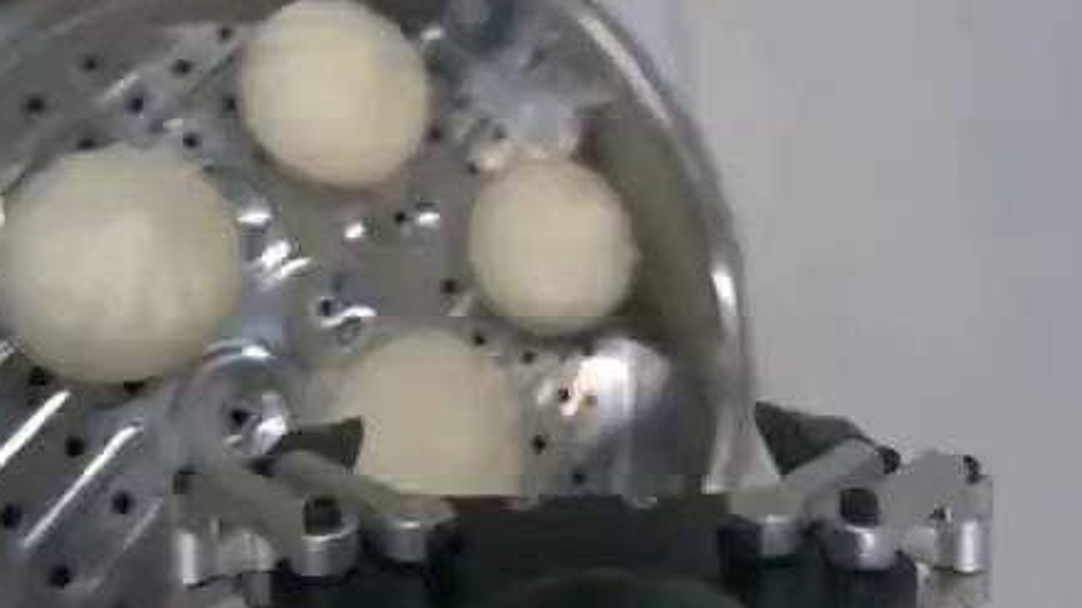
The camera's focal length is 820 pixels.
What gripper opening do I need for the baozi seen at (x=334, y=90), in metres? 0.072 metres
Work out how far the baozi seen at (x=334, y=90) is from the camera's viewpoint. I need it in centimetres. 30.2 centimetres
